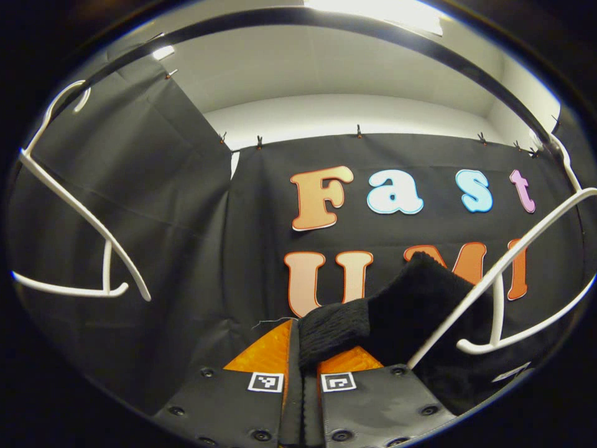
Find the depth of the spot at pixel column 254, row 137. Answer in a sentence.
The distance between the lens and the spot at pixel column 254, row 137 is 112.9 centimeters.
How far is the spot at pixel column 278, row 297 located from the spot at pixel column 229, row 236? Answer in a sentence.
The 3D distance between the spot at pixel column 278, row 297 and the spot at pixel column 229, row 236 comes to 36.9 centimeters.
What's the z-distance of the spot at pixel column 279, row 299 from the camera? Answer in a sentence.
The camera's distance to the spot at pixel column 279, row 299 comes out to 72.9 centimeters.
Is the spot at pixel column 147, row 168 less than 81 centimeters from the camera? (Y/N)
Y.
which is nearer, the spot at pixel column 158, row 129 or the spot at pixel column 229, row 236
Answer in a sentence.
Checking the spot at pixel column 158, row 129 against the spot at pixel column 229, row 236, the one with less depth is the spot at pixel column 158, row 129.
